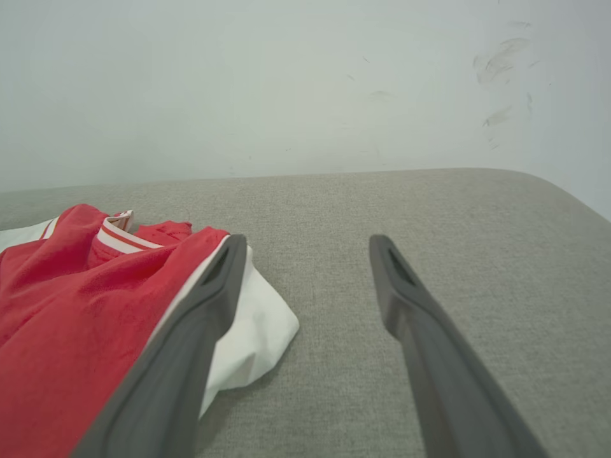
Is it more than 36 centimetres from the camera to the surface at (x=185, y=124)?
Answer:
yes
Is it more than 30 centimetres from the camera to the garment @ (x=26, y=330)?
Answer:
no
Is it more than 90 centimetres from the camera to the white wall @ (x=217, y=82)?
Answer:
no
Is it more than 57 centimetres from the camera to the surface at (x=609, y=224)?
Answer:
no
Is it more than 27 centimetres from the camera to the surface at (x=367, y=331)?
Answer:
no
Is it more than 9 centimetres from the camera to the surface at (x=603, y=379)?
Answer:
yes
